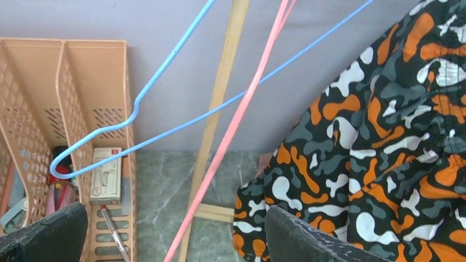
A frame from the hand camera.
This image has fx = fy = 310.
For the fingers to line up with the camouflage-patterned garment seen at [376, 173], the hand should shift 10 in right.
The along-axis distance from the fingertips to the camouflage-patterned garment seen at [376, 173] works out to 7 in.
